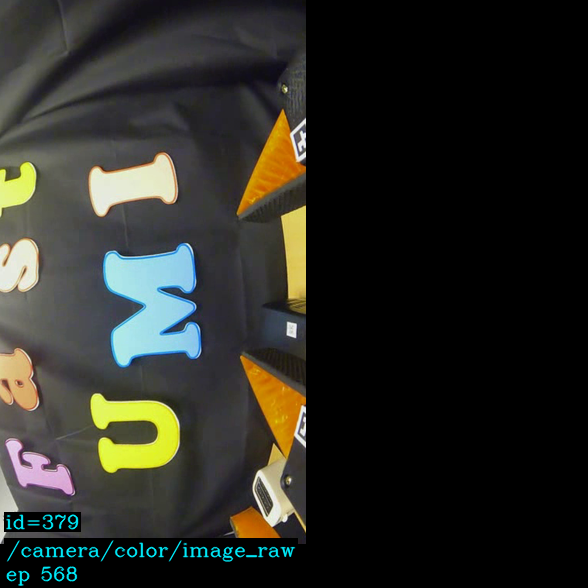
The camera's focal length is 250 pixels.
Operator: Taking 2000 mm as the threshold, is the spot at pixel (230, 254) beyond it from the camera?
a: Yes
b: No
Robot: b: No
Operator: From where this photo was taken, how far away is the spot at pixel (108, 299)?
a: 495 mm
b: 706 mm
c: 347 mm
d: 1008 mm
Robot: b: 706 mm
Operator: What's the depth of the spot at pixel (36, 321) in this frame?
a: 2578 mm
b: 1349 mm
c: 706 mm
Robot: c: 706 mm
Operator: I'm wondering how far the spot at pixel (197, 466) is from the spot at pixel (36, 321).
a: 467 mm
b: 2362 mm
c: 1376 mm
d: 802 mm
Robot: d: 802 mm
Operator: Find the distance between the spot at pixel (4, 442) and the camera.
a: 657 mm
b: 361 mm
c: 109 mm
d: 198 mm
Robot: a: 657 mm
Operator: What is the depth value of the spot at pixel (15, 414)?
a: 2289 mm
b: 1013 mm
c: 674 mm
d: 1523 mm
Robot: c: 674 mm
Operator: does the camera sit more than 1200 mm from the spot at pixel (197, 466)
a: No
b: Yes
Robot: a: No
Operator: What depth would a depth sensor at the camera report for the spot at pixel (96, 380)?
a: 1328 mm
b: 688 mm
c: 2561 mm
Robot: b: 688 mm
